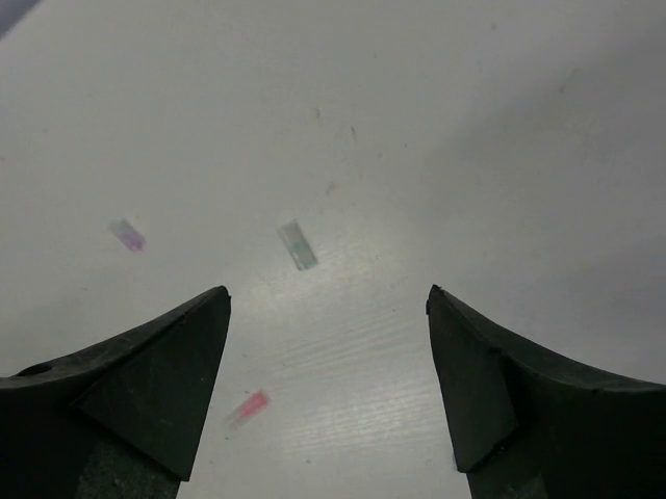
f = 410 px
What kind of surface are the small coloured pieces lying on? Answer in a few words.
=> A plain, pale, marked surface
Depth comparison between pixel (187, 56) and pixel (363, 367): which is farther?
=> pixel (187, 56)
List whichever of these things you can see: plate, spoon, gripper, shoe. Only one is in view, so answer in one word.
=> Gripper
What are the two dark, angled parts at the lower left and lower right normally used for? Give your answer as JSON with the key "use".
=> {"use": "grasping and holding objects"}
